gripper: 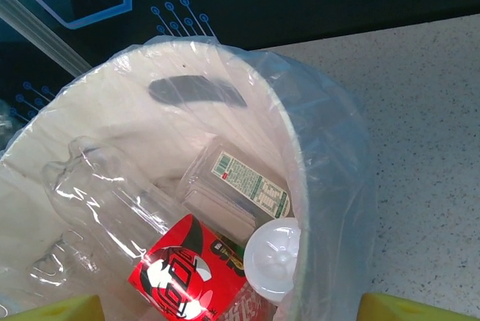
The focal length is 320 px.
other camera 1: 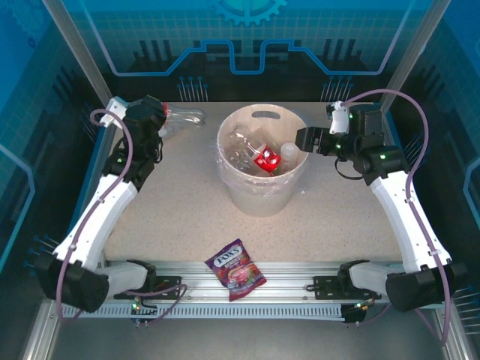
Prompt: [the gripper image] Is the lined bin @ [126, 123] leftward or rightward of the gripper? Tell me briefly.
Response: For the lined bin @ [126, 123], it's left.

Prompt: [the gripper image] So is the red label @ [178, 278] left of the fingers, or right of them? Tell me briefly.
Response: Left, no doubt.

